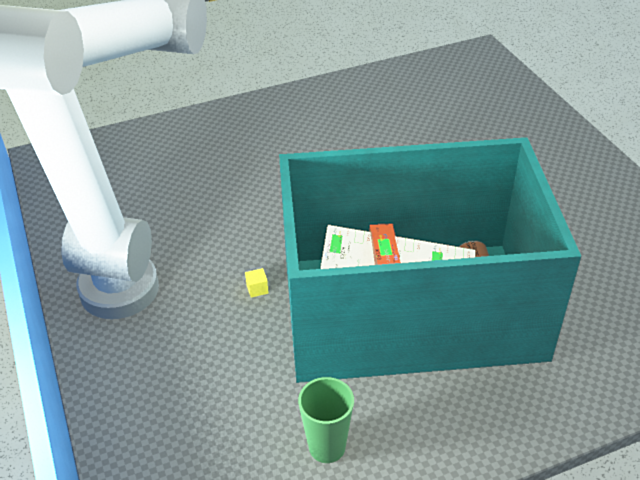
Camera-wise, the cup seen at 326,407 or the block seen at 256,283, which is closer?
the cup
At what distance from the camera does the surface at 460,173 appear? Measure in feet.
4.2 ft
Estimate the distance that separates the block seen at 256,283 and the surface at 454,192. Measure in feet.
1.1 ft
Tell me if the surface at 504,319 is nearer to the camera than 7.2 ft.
yep
